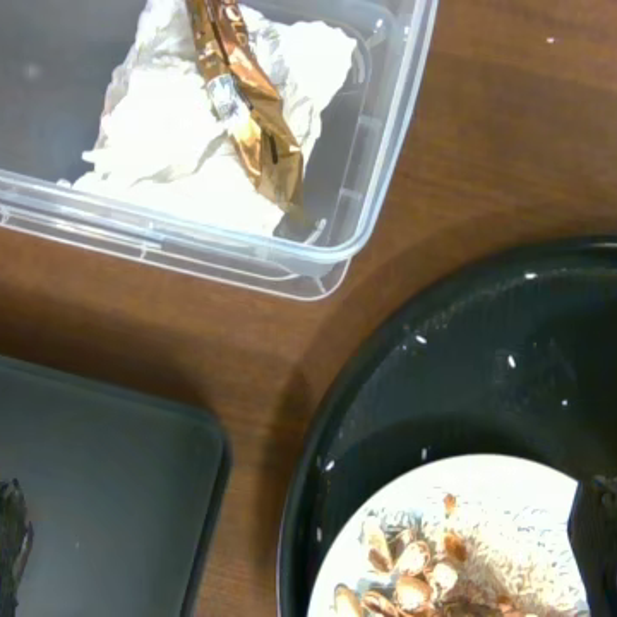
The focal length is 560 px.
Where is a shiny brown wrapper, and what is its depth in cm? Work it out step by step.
Position in the image: (244, 95)
Endpoints: (227, 120), (280, 96)
Size in the image = sqrt((280 - 227)^2 + (120 - 96)^2) = 58 px
Real size: about 3.1 cm
Distance from the camera = focal length * real size / size in the image = 560 * 3.1 / 58 = 29.9 cm
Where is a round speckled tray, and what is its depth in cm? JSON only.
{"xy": [521, 365], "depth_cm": 31.9}
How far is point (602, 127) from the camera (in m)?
0.34
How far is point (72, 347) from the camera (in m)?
0.32
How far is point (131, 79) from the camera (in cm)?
30.8
